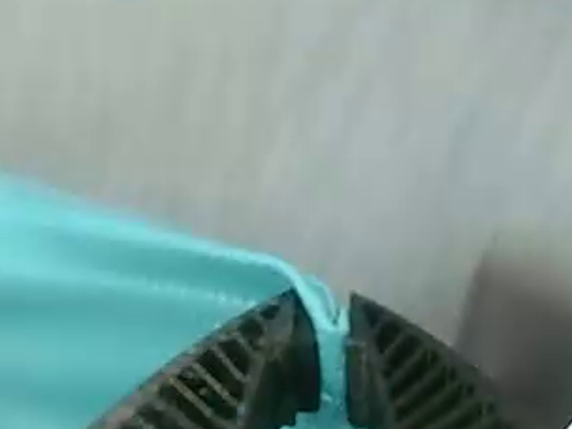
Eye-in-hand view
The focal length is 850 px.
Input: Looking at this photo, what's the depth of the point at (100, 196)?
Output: 35.2 centimeters
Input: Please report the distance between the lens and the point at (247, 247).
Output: 34.7 centimeters
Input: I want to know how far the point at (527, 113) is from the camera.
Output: 36.7 centimeters
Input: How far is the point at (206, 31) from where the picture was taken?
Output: 37.2 centimeters
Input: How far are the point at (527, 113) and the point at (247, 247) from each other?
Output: 13.6 centimeters
